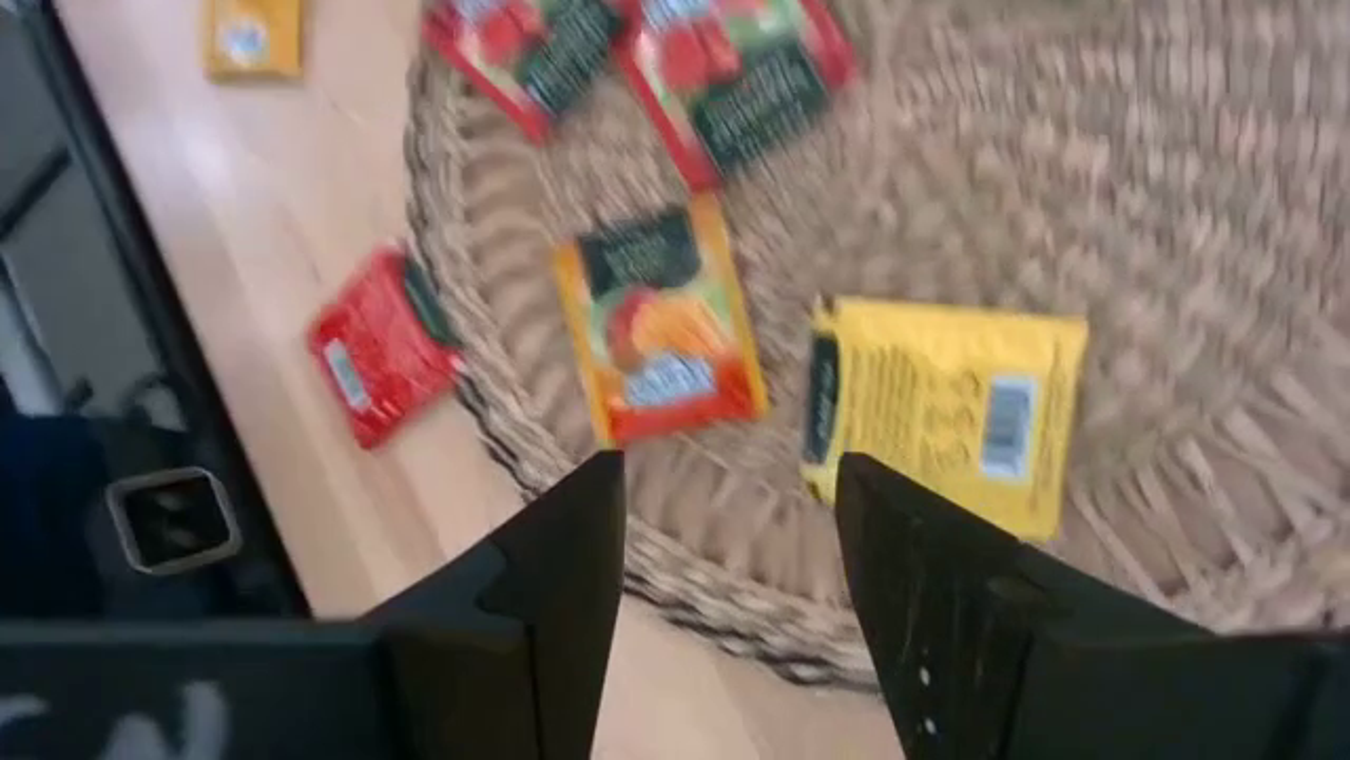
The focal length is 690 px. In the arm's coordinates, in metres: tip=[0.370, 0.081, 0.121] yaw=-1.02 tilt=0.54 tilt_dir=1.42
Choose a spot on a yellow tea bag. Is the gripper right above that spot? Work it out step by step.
Yellow tea bag: pixel (249, 41)
Where the gripper would land: (858, 427)
Offset right in the picture ~ -0.276 m
Offset up in the picture ~ 0.170 m
Picture right, in the arm's axes = (cos(yaw), sin(yaw)) = (cos(-1.02), sin(-1.02)) = (0.523, -0.852)
Picture up, in the arm's axes = (-sin(yaw), cos(yaw)) = (0.852, 0.523)
Move = offset right * picture right + offset up * picture up = -0.276 * (0.523, -0.852) + 0.170 * (0.852, 0.523) = (0.000, 0.324) m
Target = tip + move = (0.370, 0.081) + (0.000, 0.324) = (0.370, 0.405) m
Distance to move = sqrt(0.000**2 + 0.324**2) = 0.324 m
Lined up (within 0.02 m)? 0.324 >= 0.02, so no
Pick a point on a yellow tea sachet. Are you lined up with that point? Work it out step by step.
Yellow tea sachet: pixel (943, 381)
Where the gripper would land: (858, 427)
Offset right in the picture ~ 0.024 m
Offset up in the picture ~ 0.014 m
Picture right, in the arm's axes = (cos(yaw), sin(yaw)) = (cos(-1.02), sin(-1.02)) = (0.523, -0.852)
Picture up, in the arm's axes = (-sin(yaw), cos(yaw)) = (0.852, 0.523)
Move = offset right * picture right + offset up * picture up = 0.024 * (0.523, -0.852) + 0.014 * (0.852, 0.523) = (0.024, -0.013) m
Target = tip + move = (0.370, 0.081) + (0.024, -0.013) = (0.394, 0.068) m
Distance to move = sqrt(0.024**2 + (-0.013)**2) = 0.027 m
Lined up (within 0.02 m)? 0.027 >= 0.02, so no
